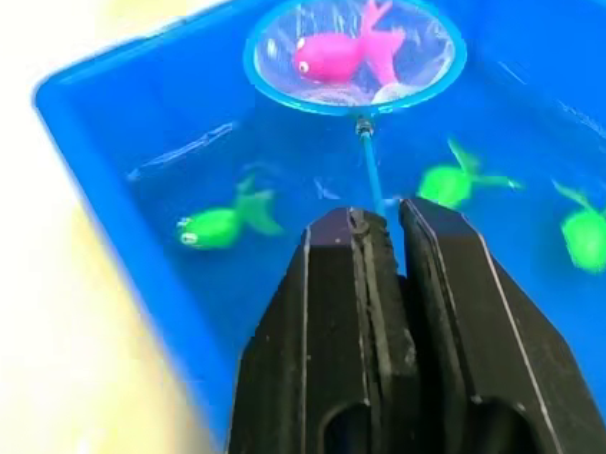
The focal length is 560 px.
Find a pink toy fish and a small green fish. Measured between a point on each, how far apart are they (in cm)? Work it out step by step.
Pink toy fish: at (328, 58), depth ≈ 19.7 cm
Small green fish: at (590, 237), depth ≈ 20.7 cm
Gap across the image ≈ 11.6 cm
Depth gap = 20.7 - 19.7 = 1.0 cm
Straight-line distance = √(gap across the image² + depth gap²) = √(11.6² + 1.0²) = 11.6 cm
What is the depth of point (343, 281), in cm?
6.8
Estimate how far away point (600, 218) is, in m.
0.214
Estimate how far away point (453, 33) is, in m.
0.191
